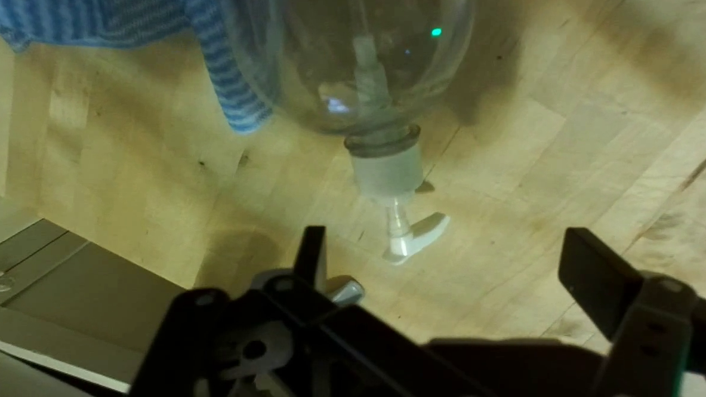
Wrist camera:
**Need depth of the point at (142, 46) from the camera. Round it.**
The point at (142, 46) sits about 24 cm away.

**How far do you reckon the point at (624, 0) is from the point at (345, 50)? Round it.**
Roughly 12 cm in a straight line.

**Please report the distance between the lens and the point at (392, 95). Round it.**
Approximately 18 cm.

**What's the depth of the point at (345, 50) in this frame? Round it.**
That's 17 cm.

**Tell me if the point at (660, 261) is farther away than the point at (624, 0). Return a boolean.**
True

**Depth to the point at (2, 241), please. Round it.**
Roughly 73 cm.

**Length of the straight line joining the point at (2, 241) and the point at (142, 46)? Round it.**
Close to 69 cm.

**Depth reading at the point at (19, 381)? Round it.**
It's 57 cm away.

